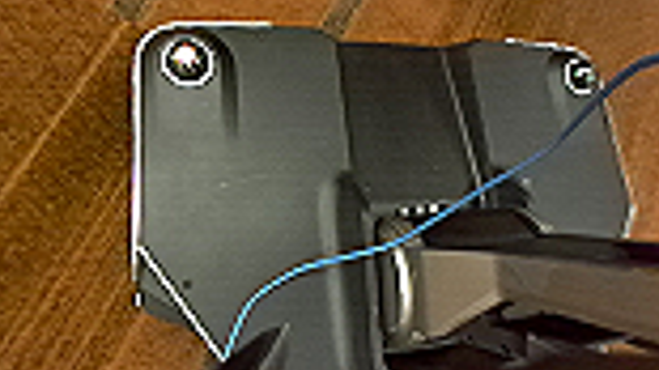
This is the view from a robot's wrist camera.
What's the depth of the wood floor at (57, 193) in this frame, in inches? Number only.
24.9
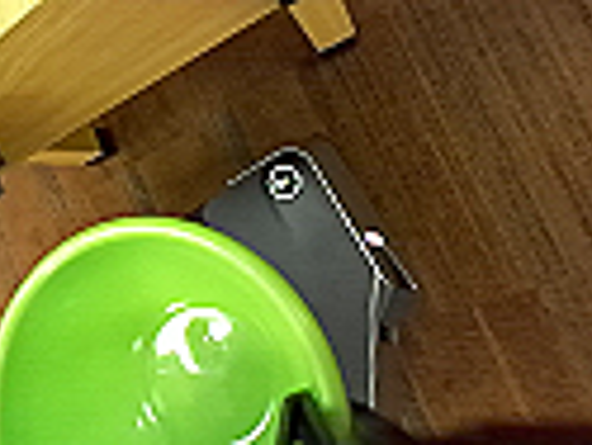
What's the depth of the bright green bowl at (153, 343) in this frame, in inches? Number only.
6.9
